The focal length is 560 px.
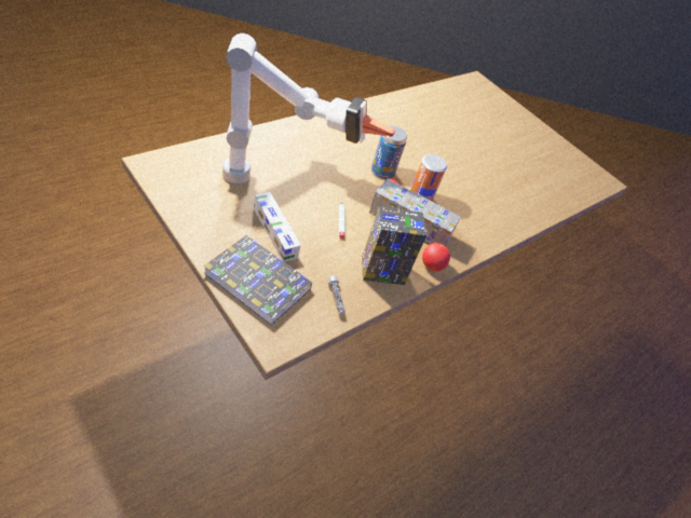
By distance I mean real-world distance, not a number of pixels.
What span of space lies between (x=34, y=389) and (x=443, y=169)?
5.051ft

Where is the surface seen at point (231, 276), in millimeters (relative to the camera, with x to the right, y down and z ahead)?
(-235, 37, 1152)

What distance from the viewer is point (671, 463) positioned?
2.208 m

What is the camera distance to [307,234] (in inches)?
51.58

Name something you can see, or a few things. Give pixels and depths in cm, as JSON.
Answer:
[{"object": "book", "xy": [258, 278], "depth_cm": 116.3}, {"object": "box", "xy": [410, 201], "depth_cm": 135.2}, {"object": "bolt", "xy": [336, 294], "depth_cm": 118.6}]

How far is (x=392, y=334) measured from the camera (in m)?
2.345

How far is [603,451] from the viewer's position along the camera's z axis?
85.82 inches

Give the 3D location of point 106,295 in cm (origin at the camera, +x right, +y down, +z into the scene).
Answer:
(-93.6, 14.2, 218.6)

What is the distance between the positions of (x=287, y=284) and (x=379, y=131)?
16.52 inches

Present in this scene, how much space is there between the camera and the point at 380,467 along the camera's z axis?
1.955m

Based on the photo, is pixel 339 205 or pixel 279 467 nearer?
pixel 339 205

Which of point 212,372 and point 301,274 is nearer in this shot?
point 301,274

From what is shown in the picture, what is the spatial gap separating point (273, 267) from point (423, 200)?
16.44 inches

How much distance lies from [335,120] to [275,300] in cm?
44.9

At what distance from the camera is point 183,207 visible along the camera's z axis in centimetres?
128.6

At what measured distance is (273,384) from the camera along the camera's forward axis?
2.080 m

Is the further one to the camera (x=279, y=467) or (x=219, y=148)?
(x=279, y=467)

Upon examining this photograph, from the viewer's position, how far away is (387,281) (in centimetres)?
125.5
